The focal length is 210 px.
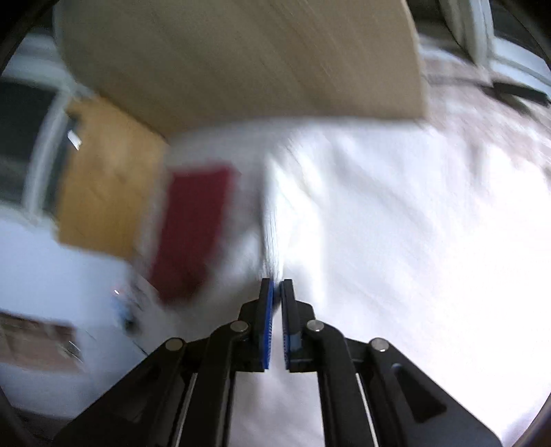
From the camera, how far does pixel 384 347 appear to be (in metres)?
0.064

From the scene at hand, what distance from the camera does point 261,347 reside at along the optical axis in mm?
73

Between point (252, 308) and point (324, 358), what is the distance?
0.162ft

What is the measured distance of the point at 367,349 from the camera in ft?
0.219

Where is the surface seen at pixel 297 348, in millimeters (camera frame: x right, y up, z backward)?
(9, -45, -72)

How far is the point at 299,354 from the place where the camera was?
0.228 feet

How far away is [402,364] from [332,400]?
3.1 cm

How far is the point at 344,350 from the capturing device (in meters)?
0.063

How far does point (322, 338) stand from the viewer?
2.80 inches

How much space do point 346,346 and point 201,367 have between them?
0.166 feet

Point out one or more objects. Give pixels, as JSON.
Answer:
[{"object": "wooden board", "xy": [241, 57]}, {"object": "orange-brown panel", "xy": [106, 179]}]

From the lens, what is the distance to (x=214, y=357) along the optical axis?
0.200 feet

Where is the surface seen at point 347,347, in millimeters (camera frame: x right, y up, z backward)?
(26, -42, -65)

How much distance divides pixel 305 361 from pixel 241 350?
0.082 feet

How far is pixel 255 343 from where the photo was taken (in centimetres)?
7.6
